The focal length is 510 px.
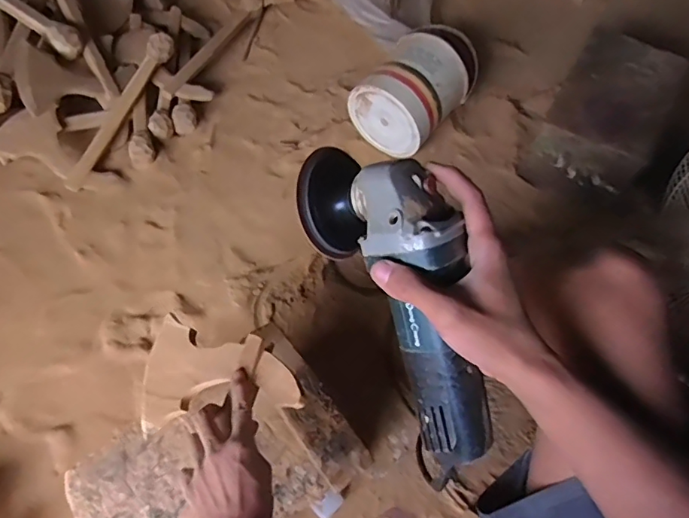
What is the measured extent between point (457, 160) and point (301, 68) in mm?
435

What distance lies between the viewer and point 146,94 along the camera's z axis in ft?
3.61

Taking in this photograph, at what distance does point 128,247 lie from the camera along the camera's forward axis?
98.0 centimetres

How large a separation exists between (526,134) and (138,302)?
0.87 metres

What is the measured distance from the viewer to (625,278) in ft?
1.34

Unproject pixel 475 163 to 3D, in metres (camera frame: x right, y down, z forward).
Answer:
(0.285, -0.209, 1.114)

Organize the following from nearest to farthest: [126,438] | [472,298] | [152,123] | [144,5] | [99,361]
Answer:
[472,298] → [126,438] → [99,361] → [152,123] → [144,5]

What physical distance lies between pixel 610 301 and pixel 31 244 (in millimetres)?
984

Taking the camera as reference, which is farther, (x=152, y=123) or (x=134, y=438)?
(x=152, y=123)

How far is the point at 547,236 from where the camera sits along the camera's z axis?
1000mm

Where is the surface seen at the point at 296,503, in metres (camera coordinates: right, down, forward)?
(-0.057, 0.294, 0.616)

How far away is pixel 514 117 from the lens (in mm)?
1138

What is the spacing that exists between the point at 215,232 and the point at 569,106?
2.321ft

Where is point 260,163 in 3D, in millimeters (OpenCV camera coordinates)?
(-178, -203, 1082)

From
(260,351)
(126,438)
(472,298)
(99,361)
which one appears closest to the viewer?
(472,298)

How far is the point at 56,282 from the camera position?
36.73 inches

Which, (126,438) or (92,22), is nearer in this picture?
(126,438)

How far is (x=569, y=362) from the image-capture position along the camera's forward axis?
0.43 metres

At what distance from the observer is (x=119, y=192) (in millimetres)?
1030

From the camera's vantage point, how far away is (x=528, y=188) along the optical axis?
1.08 meters

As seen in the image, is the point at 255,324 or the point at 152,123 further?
the point at 152,123

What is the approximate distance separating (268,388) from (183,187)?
0.61m

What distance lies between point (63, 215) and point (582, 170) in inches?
39.76
